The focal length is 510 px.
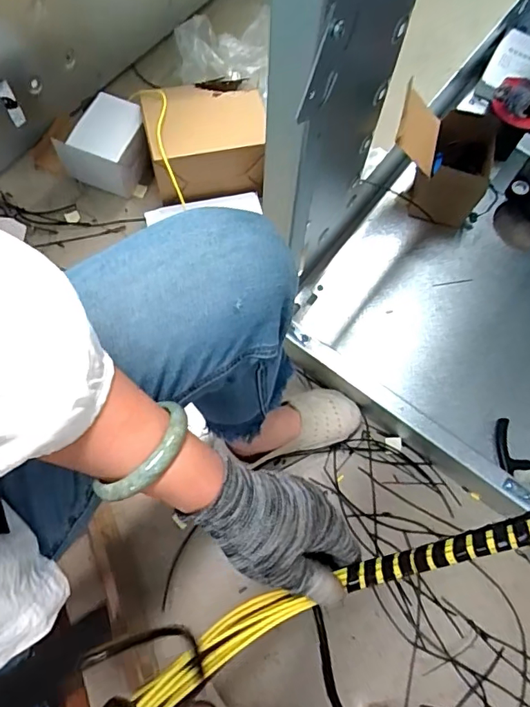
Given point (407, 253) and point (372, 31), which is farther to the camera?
point (407, 253)

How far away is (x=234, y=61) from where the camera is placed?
0.931m

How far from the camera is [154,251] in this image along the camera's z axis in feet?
1.166

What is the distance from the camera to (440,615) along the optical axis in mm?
693

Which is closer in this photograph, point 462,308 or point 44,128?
point 462,308

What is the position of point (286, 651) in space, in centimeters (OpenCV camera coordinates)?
(2.9, 40.0, 67.8)

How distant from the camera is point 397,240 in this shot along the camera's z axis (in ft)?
2.925

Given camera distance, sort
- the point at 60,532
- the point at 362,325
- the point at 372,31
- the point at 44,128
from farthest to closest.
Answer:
the point at 44,128 → the point at 362,325 → the point at 372,31 → the point at 60,532

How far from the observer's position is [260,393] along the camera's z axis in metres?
0.496

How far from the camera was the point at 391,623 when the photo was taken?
2.245ft

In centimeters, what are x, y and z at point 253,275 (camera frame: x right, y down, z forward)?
(-0.8, -5.5, 35.6)

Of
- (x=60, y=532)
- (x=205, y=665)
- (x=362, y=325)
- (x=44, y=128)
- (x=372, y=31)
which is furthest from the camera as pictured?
(x=44, y=128)

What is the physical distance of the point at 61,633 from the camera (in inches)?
20.23

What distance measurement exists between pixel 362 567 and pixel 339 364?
43.2cm

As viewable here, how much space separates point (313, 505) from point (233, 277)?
167mm

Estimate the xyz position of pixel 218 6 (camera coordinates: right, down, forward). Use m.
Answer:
(-0.104, -0.775, 1.130)

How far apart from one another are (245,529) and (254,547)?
0.044ft

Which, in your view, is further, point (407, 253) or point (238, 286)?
point (407, 253)

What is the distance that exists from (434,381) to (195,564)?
0.453m

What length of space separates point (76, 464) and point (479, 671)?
636 mm

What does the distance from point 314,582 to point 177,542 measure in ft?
1.396

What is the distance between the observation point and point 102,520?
2.351ft

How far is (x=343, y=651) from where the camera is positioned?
67.6 cm
